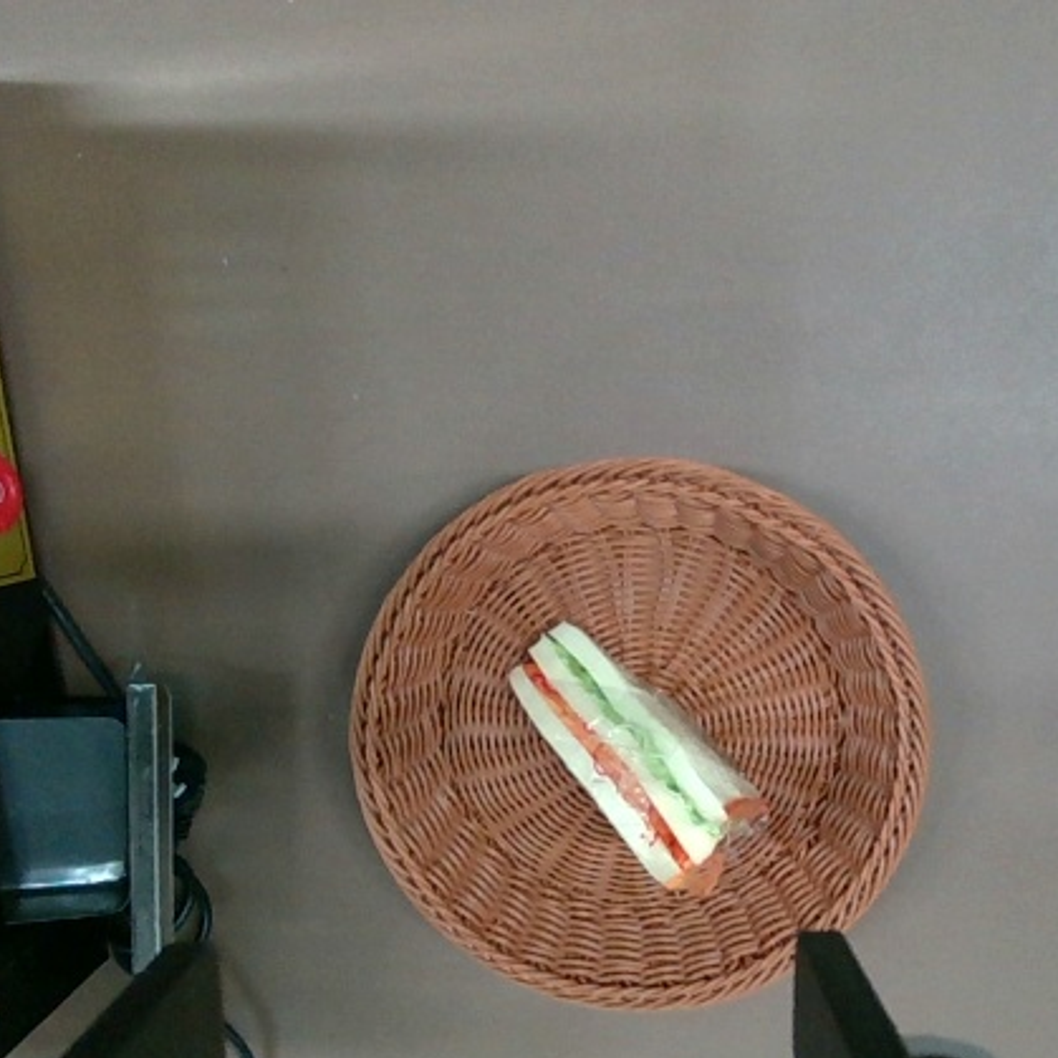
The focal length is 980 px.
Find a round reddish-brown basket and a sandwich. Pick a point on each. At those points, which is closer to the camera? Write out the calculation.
Round reddish-brown basket: at (463, 857), depth ≈ 53.8 cm
Sandwich: at (637, 751), depth ≈ 45.4 cm
Comparison: 45.4 < 53.8
Closer to the camera: sandwich
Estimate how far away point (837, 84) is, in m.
0.484
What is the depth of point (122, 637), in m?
0.550
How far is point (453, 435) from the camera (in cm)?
52.2
